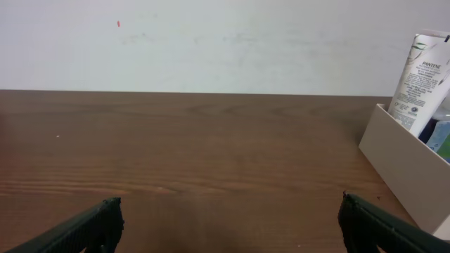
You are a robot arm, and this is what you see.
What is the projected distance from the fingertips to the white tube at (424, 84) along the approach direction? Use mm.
About 238 millimetres, forward only.
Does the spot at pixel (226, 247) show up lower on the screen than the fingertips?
Yes.
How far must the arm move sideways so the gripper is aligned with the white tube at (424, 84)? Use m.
From here, 0.275 metres to the right.
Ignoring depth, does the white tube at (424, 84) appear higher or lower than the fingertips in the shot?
The white tube at (424, 84) is higher in the shot.
